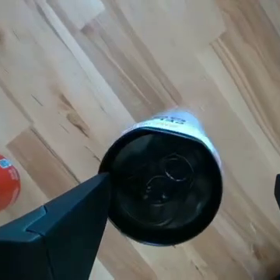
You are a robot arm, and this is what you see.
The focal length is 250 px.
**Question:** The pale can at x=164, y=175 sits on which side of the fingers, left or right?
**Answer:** Left.

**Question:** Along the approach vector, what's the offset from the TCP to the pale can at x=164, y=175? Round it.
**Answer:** 1cm.

